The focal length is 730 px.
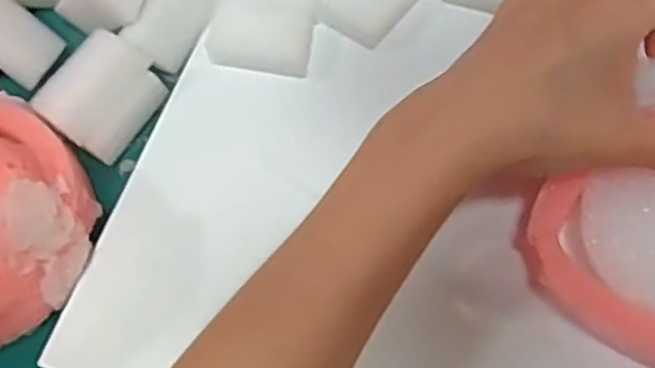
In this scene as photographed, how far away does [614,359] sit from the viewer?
10.78 inches

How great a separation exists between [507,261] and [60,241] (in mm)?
168

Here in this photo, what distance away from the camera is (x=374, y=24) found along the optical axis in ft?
1.034

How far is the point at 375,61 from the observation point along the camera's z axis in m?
0.319

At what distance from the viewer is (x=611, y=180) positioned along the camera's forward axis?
0.896 feet

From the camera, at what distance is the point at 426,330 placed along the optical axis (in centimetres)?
27.6

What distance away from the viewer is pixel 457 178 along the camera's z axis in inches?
9.36

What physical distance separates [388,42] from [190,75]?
0.088 m

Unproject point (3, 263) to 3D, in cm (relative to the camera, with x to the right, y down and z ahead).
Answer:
(-10.8, 2.6, 24.8)

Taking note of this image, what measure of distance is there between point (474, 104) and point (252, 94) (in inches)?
4.32

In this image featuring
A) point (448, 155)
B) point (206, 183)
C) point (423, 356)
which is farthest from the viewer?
point (206, 183)

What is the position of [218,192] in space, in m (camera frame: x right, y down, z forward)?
(-0.044, 0.003, 0.302)

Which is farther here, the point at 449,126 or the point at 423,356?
the point at 423,356

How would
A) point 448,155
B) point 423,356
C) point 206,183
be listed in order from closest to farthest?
point 448,155, point 423,356, point 206,183

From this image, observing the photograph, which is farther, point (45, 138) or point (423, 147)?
point (45, 138)

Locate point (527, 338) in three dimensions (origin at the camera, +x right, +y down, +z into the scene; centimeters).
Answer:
(7.5, 5.7, 27.8)

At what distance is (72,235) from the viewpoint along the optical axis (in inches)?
10.70

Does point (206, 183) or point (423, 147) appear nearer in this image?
point (423, 147)

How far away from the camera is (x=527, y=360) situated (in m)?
0.275

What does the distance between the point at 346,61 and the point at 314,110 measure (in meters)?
0.028

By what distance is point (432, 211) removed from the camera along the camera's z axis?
236mm

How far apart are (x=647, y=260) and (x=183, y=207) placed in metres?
0.178

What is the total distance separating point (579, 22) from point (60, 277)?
0.683 ft
